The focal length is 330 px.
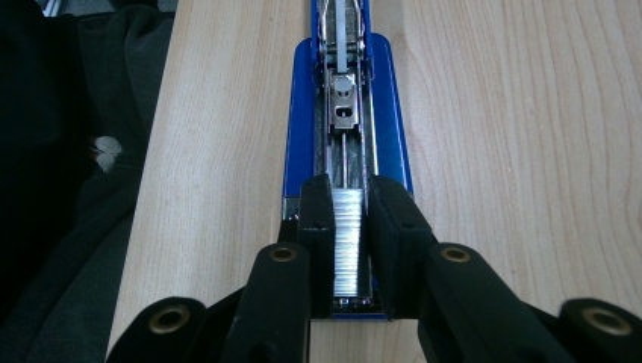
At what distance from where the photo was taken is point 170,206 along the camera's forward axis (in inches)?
6.28

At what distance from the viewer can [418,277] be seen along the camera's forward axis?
7.5 centimetres

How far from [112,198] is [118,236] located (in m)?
0.03

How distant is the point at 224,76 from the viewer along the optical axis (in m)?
0.18

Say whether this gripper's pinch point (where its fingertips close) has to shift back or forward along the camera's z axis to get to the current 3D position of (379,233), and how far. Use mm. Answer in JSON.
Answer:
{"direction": "back", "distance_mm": 28}

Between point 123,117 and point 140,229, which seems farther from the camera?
point 123,117

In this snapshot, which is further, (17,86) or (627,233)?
(17,86)

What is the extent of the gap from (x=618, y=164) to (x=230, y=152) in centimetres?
17.8

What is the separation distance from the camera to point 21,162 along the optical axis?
210 millimetres

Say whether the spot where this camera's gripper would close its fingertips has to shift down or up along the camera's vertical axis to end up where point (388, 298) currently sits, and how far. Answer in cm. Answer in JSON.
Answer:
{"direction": "down", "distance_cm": 2.1}

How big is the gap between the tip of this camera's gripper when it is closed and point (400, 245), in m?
0.04

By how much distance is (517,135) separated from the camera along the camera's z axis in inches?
6.02

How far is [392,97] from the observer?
0.498ft

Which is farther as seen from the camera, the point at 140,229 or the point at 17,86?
the point at 17,86

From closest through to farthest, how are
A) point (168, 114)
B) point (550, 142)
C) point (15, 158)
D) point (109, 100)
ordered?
1. point (550, 142)
2. point (168, 114)
3. point (15, 158)
4. point (109, 100)

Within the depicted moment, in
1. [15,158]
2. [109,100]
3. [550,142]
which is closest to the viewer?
[550,142]

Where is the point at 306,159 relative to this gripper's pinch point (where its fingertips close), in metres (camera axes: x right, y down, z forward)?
(-0.015, -0.016, 0.033)

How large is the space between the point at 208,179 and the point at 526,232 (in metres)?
0.15

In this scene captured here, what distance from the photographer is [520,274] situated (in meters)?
0.14

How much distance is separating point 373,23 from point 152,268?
168 mm

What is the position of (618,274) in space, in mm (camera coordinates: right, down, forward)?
(121, 38, 132)

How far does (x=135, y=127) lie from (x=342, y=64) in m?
0.21

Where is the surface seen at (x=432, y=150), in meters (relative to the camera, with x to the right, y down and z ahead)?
(0.053, -0.014, 0.155)

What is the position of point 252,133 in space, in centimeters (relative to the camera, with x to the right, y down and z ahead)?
(-3.4, -2.4, 16.7)

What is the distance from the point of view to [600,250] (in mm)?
135

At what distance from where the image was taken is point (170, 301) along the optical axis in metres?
0.06

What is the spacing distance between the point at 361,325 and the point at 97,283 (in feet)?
0.63
